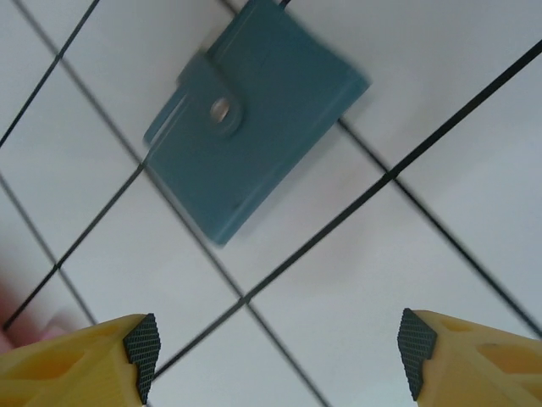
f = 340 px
- the spot at 221,222 distance from viewpoint: 16.6 centimetres
- the teal snap wallet near 254,119 distance from viewpoint: 15.7 centimetres
- distance from the spot at 395,211 to the teal snap wallet near 254,119: 7.9 centimetres
